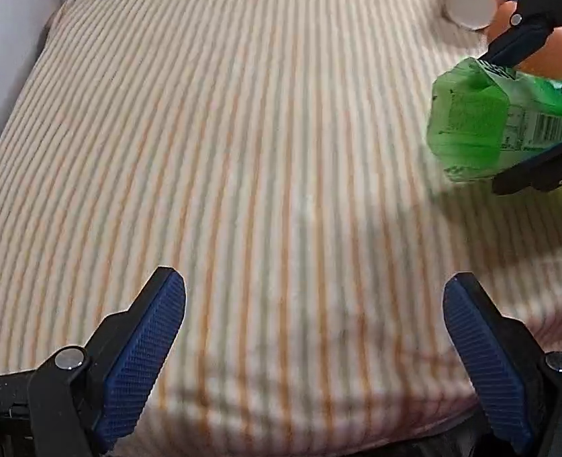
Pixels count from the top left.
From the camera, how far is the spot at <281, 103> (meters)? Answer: 0.267
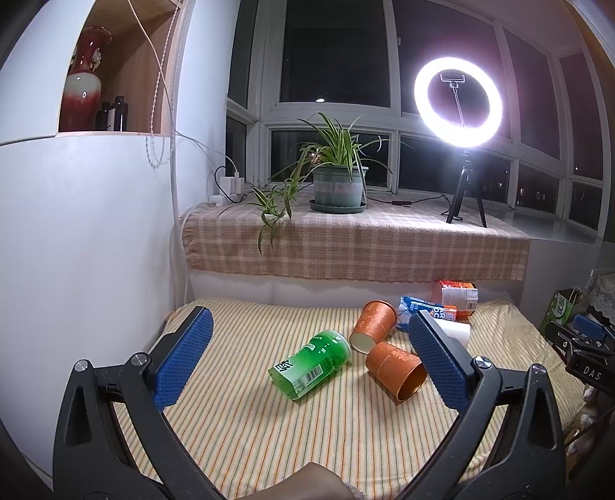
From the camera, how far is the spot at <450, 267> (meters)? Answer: 0.490
